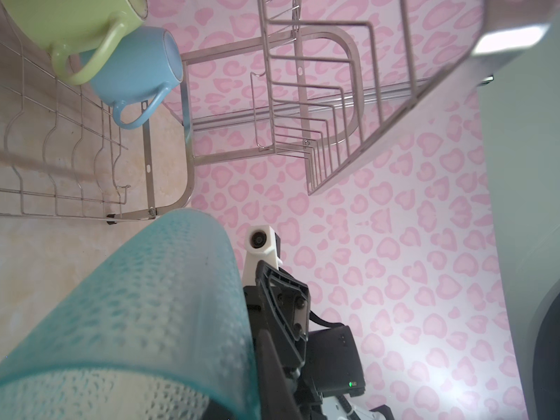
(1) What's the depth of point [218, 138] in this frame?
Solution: approximately 80.1 centimetres
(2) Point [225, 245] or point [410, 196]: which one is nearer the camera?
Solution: point [225, 245]
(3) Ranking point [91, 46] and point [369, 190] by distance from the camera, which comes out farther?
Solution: point [369, 190]
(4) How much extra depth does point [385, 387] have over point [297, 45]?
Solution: approximately 44.4 centimetres
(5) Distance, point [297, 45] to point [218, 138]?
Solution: approximately 51.1 centimetres
